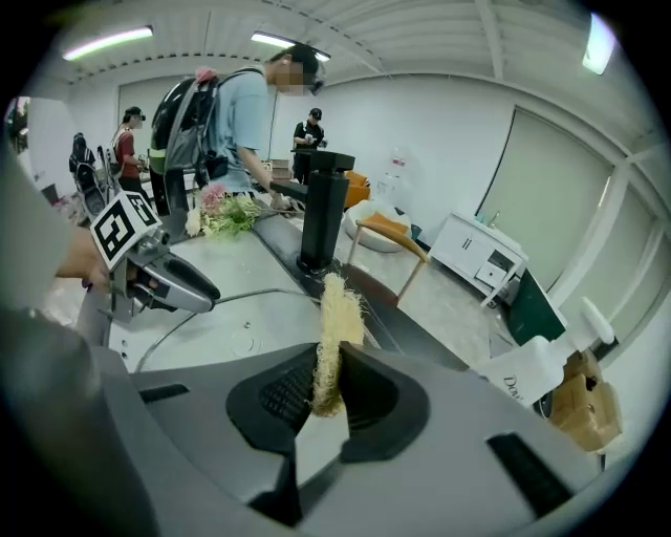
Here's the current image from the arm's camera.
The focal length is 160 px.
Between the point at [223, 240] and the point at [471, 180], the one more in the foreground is the point at [223, 240].
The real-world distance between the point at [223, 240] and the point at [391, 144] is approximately 3.02 meters.
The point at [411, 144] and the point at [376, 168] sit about 0.74 meters from each other.
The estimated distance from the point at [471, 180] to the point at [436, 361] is 2.60 meters.
